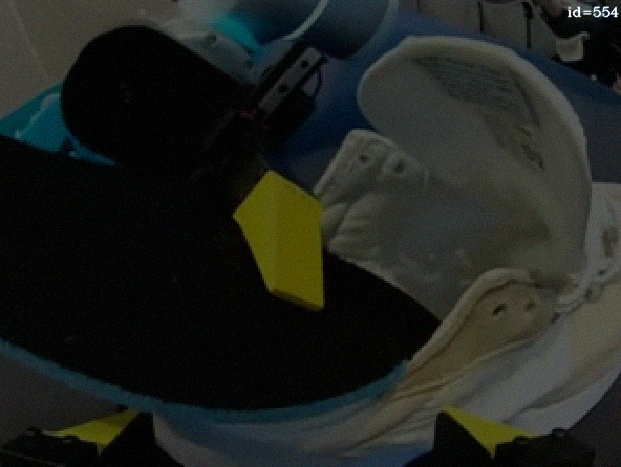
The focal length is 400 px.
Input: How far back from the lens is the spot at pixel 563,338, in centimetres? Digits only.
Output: 13.0
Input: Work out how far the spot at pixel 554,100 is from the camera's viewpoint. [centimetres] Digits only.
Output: 7.4
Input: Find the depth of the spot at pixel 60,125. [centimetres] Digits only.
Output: 35.0
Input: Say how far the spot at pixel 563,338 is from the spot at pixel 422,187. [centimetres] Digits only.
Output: 8.4
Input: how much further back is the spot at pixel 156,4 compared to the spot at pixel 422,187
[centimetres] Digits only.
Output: 172.7
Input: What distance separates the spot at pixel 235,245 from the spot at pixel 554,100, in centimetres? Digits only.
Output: 9.1
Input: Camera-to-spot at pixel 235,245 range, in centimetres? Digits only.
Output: 11.0
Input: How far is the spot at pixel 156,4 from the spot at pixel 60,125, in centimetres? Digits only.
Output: 204.2
